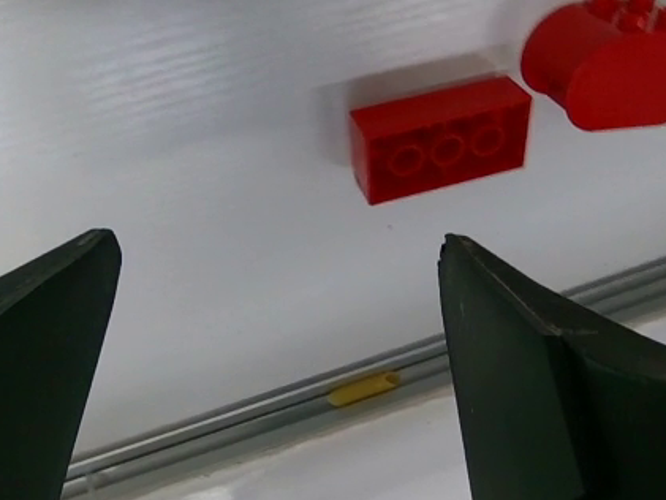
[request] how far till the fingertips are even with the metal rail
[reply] 1.3 inches
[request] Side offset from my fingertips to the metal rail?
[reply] right: 0.3 inches
